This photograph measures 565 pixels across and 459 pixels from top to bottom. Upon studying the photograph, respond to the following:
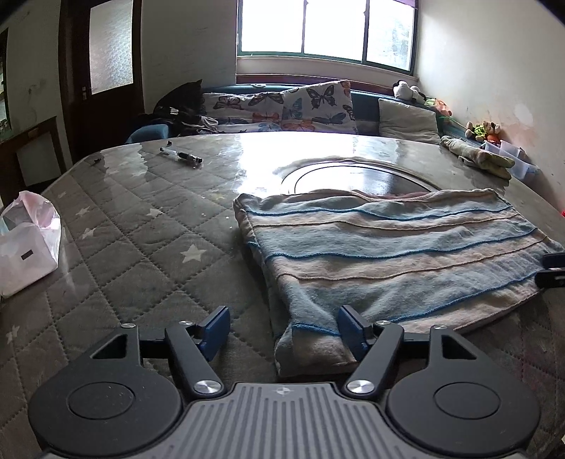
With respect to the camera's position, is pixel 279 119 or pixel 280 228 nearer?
pixel 280 228

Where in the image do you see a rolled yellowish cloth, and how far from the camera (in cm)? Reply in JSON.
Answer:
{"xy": [476, 156], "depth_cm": 51.4}

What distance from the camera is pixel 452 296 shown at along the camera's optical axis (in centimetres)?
17.9

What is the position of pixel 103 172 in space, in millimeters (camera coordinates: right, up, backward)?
(-351, 146, -404)

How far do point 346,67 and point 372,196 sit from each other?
9.146ft

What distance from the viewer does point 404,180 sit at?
0.41m

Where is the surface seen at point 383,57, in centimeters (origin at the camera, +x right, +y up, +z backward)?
(117.6, 226.8, -235.9)

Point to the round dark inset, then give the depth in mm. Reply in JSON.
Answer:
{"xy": [359, 178], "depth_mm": 394}

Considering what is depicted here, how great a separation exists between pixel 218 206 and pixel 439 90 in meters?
3.05

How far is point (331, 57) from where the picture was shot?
233.5 cm

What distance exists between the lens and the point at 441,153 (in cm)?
59.4

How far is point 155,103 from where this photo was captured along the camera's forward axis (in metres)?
1.74

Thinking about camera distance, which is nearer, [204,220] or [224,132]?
[204,220]

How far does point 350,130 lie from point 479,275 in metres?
1.94

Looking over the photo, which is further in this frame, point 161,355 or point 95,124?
point 95,124

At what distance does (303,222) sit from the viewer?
0.23 meters

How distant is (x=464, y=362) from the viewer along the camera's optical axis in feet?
0.20

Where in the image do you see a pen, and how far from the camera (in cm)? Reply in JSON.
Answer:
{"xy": [180, 155], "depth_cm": 42.7}

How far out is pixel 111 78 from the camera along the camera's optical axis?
1741mm

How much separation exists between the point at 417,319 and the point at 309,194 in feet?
0.57
